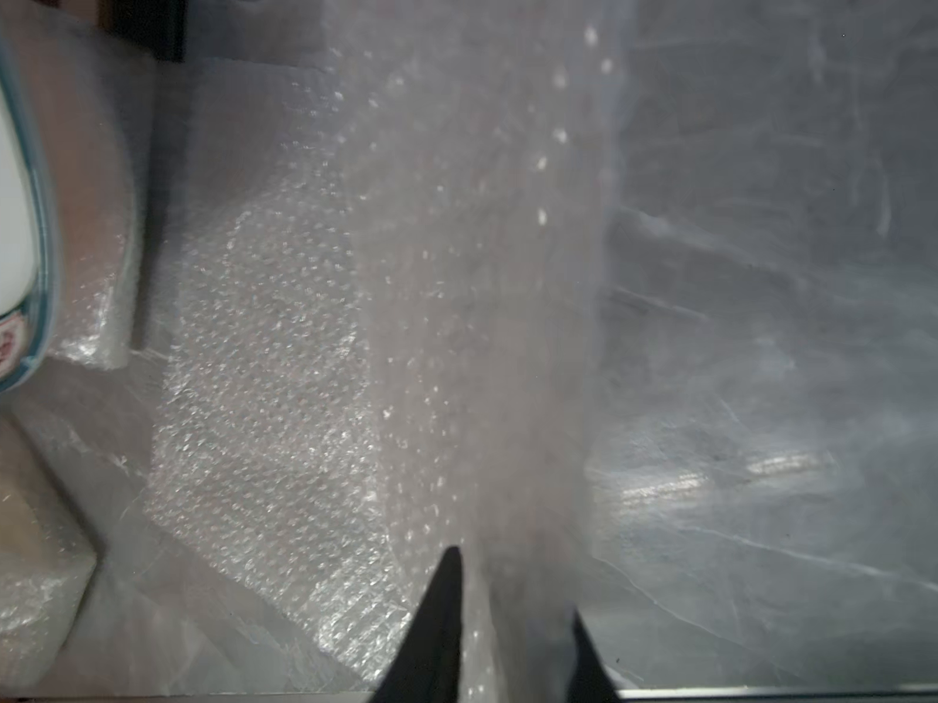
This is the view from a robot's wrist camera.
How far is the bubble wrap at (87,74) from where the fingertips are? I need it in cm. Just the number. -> 34.2
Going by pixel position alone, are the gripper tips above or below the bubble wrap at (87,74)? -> below
